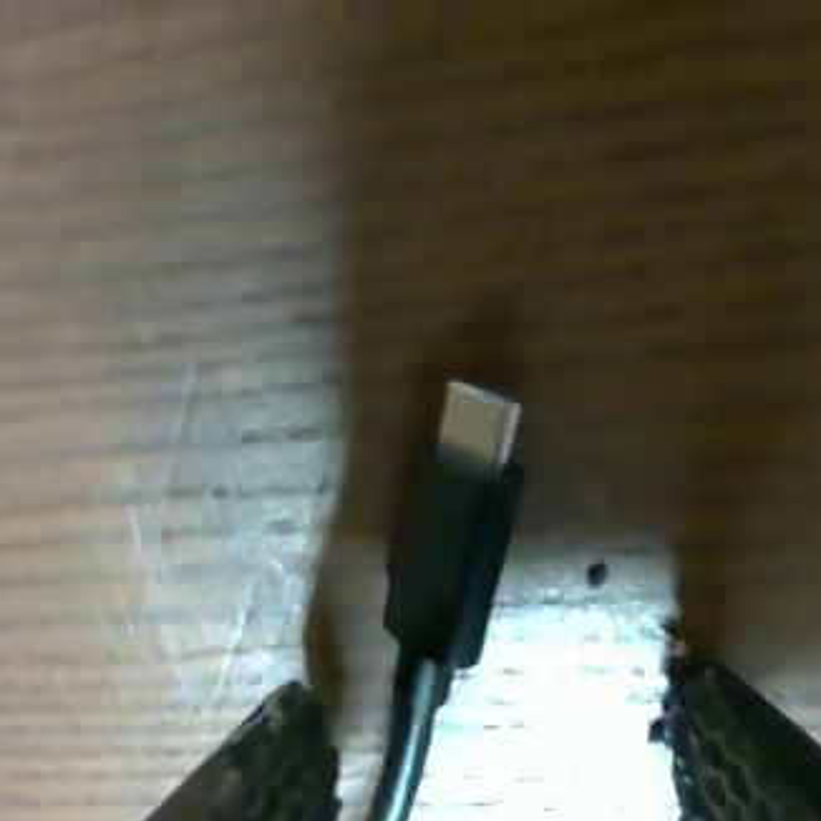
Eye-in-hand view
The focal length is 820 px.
<question>The gripper needs to line up with the charger at (x=452, y=545); what side-to-side move does that take (cm)?</question>
<answer>Something like 0.2 cm to the left.</answer>
<question>Please tell me the depth of the charger at (x=452, y=545) as seen from the camera. [cm]</question>
<answer>It's 8.4 cm away.</answer>
<question>In the robot's wrist image, does the tool tip move up or down to aim at the charger at (x=452, y=545)?</question>
<answer>It has to go up to point at the charger at (x=452, y=545).</answer>
